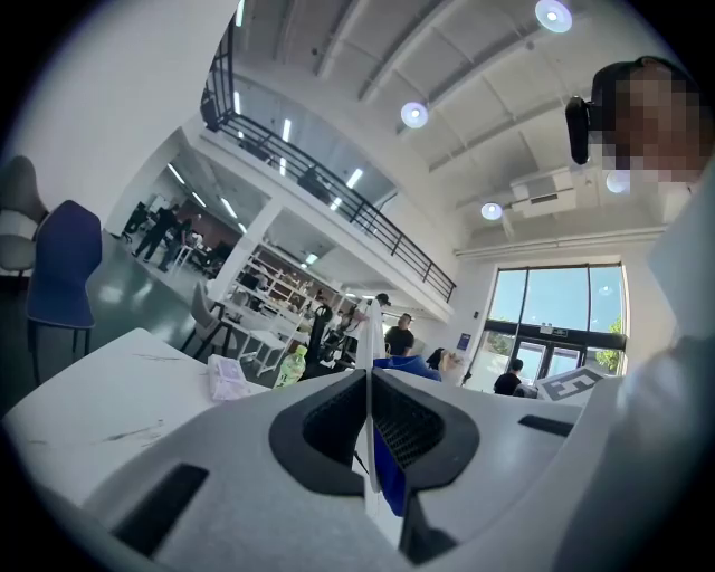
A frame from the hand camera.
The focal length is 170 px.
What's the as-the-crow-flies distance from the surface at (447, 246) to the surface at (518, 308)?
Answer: 2.89 m
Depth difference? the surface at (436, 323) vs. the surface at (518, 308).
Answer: 1.63 m
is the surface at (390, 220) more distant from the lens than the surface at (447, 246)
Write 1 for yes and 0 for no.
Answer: 0
